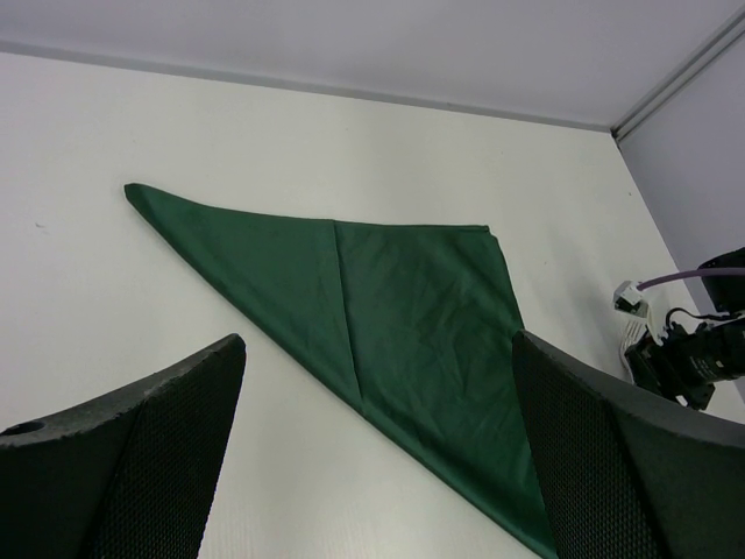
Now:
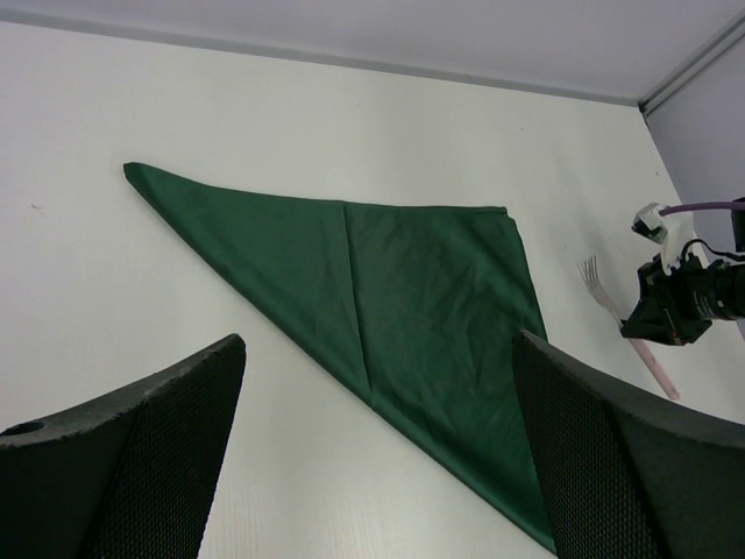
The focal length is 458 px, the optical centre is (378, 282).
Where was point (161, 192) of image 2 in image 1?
[160, 212]
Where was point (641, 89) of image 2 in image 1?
[614, 116]
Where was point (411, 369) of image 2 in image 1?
[400, 379]
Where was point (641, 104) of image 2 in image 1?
[614, 130]
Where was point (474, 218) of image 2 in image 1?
[458, 236]
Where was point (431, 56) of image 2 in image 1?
[415, 86]
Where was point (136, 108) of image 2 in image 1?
[136, 133]
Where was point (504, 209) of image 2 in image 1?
[487, 227]
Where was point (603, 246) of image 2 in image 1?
[581, 262]
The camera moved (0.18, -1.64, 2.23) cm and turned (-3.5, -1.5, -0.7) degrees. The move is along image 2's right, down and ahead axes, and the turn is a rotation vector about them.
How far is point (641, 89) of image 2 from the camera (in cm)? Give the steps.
In image 1: (614, 116)
Lens distortion: small
Without the rotation = (614, 116) rotated by (3.5, 1.5, 0.7) degrees = (638, 84)
Disparity in y = 84 - 89 = -5 px, too small to triangulate
Depth by eye: about 83.8 cm
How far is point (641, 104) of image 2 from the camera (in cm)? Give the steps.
In image 1: (614, 130)
Lens distortion: small
Without the rotation = (614, 130) rotated by (3.5, 1.5, 0.7) degrees = (637, 99)
Disparity in y = 99 - 104 = -5 px, too small to triangulate
Depth by eye: about 87.0 cm
